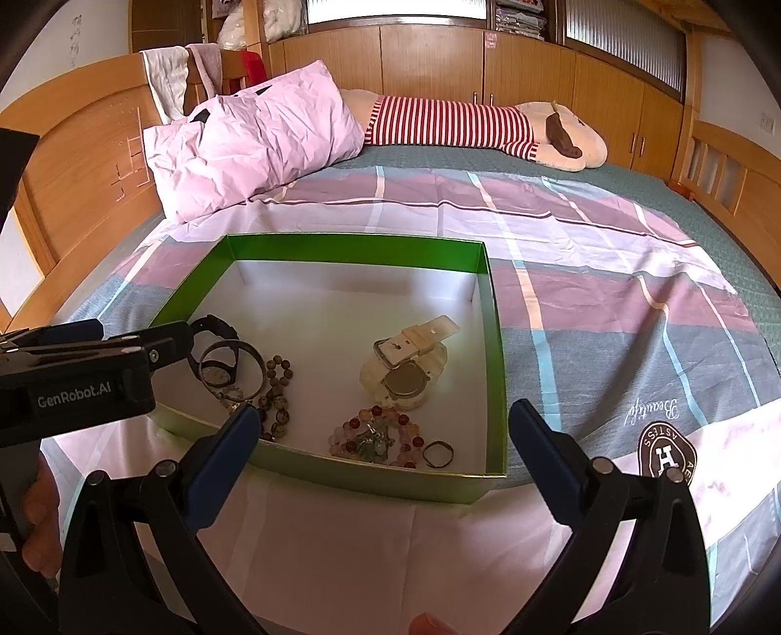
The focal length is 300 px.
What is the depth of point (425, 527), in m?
0.162
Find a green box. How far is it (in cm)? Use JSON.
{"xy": [416, 252], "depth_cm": 28.2}
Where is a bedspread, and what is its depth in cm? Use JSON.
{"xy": [625, 329], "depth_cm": 26.9}
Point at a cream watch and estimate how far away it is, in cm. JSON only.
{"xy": [419, 345], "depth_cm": 20.0}
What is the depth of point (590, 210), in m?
0.505
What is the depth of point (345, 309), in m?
0.312
